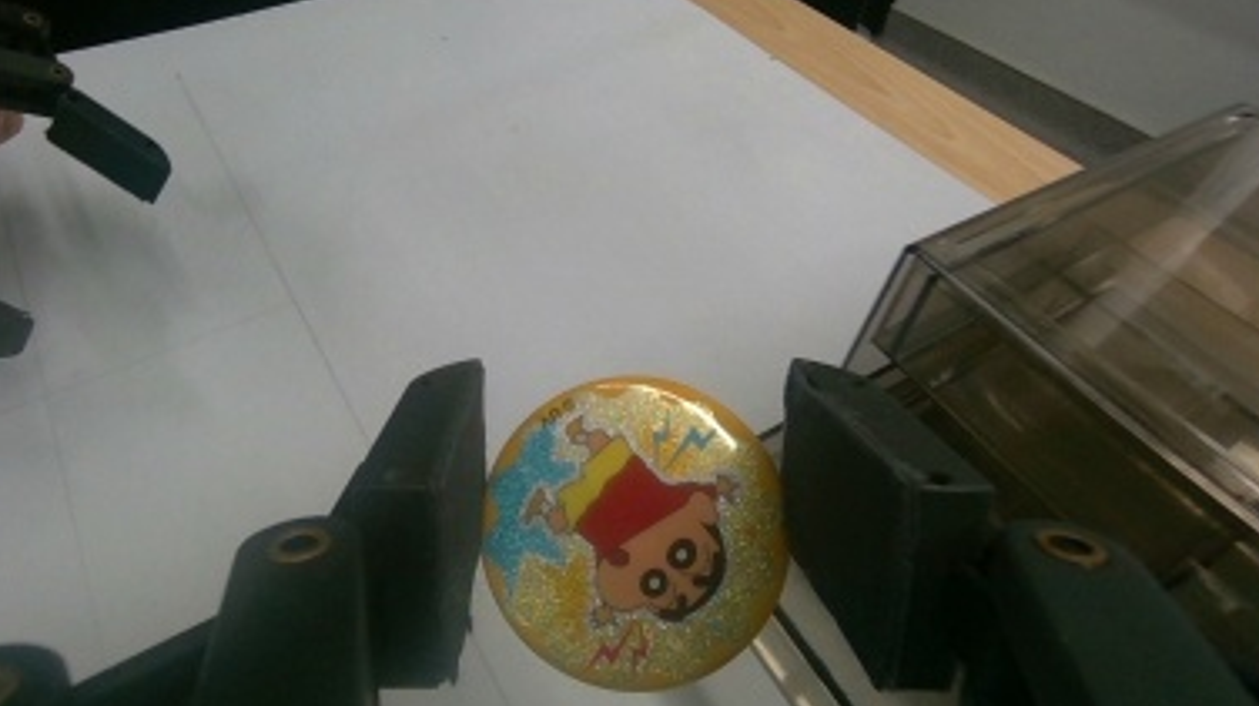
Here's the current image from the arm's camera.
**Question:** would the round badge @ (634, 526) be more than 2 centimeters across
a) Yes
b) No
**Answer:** a

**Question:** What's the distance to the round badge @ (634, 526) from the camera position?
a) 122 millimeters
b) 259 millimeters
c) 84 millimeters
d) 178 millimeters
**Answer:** c

